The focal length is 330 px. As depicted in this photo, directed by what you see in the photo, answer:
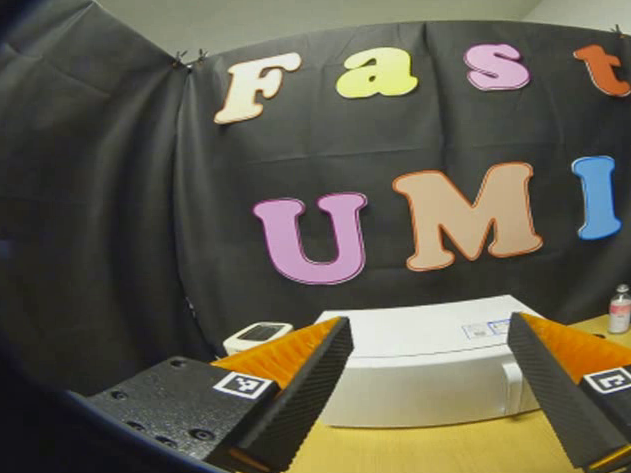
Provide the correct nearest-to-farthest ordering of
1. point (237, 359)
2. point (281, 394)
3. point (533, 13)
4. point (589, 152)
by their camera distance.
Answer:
point (281, 394) → point (237, 359) → point (589, 152) → point (533, 13)

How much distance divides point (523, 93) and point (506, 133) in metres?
0.129

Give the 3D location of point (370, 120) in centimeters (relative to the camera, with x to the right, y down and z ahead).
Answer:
(10.9, -28.5, 64.5)

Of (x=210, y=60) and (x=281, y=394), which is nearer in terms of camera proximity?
(x=281, y=394)

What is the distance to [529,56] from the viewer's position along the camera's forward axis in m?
0.516

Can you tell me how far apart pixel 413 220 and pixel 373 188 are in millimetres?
113

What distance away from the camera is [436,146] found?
2.006ft

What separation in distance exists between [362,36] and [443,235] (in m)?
0.583

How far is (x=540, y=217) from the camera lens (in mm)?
548

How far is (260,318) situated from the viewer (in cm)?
75.4

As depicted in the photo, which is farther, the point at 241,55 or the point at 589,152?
the point at 241,55

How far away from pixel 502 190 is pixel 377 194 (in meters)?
0.265

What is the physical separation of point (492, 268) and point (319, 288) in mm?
380

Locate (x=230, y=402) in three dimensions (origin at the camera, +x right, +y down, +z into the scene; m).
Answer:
(-0.026, 0.047, 0.070)

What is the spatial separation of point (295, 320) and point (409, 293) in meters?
0.273

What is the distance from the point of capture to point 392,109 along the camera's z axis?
0.631 meters

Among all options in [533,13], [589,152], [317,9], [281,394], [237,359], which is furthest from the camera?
[317,9]

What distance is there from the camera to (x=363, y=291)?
2.226ft

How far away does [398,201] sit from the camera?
640mm

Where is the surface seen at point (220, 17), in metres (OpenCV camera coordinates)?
(-0.660, -1.278, 1.324)

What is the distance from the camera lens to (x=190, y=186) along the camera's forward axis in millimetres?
780

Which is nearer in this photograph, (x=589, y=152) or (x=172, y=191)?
(x=589, y=152)

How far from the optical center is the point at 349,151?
2.174ft
